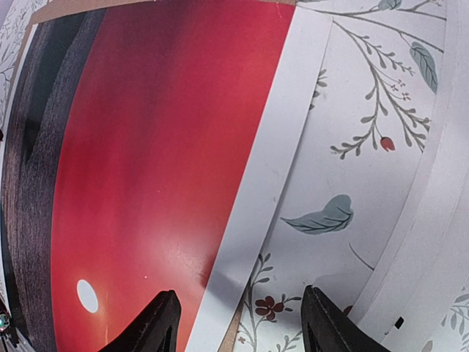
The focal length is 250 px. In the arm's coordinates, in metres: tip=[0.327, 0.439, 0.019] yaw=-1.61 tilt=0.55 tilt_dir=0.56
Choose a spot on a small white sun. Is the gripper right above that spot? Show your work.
Small white sun: pixel (86, 295)
Going straight down, the gripper lands at: (246, 292)
Gap right in the image: about -0.116 m
Gap up in the image: about -0.030 m
Image right, in the arm's axes = (cos(yaw), sin(yaw)) = (cos(-1.61), sin(-1.61)) = (-0.039, -0.999)
Image up, in the arm's axes = (-sin(yaw), cos(yaw)) = (0.999, -0.039)
Move = gap right * image right + gap up * image up = -0.116 * (-0.039, -0.999) + (-0.030) * (0.999, -0.039) = (-0.025, 0.117) m
Target = tip + move = (0.327, 0.439) + (-0.025, 0.117) = (0.302, 0.556) m
Distance to move = sqrt((-0.025)^2 + 0.117^2) = 0.120 m
Lined up (within 0.02 m)? 0.120 >= 0.02, so no
